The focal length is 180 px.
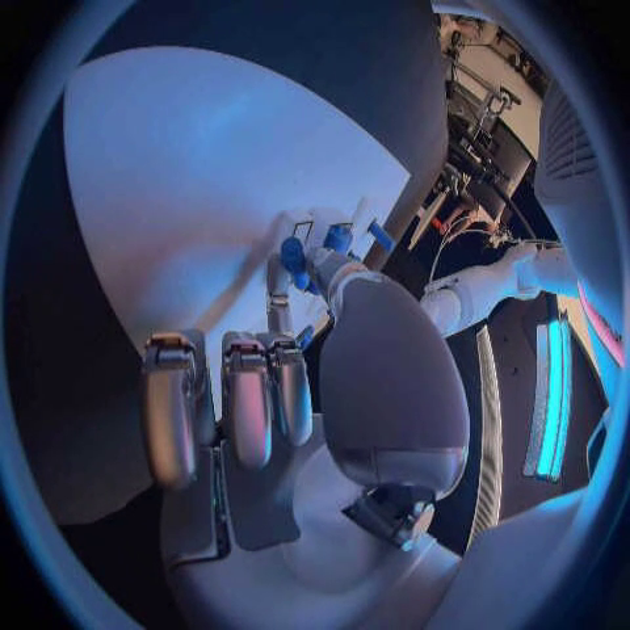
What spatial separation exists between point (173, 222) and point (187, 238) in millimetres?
11

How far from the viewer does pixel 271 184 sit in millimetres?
96

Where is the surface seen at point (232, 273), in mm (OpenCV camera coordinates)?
(-56, -23, 118)

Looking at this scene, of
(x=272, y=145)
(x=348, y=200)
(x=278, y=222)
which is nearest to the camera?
(x=272, y=145)

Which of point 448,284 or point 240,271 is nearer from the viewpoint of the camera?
point 240,271

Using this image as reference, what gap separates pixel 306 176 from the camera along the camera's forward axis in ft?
0.365

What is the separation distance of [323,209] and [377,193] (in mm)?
113

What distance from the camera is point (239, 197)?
8.6 cm

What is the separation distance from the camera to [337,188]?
145 mm

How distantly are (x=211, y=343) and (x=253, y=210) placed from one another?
100mm

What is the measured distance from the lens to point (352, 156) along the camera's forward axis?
130mm

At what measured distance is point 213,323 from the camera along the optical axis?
130mm

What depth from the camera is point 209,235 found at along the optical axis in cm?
8.6

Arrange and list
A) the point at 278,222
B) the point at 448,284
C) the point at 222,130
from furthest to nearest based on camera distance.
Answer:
the point at 448,284
the point at 278,222
the point at 222,130

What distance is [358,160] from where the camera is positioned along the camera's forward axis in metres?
0.139

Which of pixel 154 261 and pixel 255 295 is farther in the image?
pixel 255 295

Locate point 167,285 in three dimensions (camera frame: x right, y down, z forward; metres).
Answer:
(-0.082, -0.013, 0.080)

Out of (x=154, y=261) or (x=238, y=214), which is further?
(x=238, y=214)

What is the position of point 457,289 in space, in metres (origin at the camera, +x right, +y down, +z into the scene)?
(0.351, -0.047, 0.338)

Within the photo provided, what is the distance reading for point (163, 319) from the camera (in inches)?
3.48

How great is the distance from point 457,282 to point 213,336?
0.494m

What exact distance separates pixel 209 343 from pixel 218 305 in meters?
0.036

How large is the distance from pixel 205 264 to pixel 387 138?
0.200 m
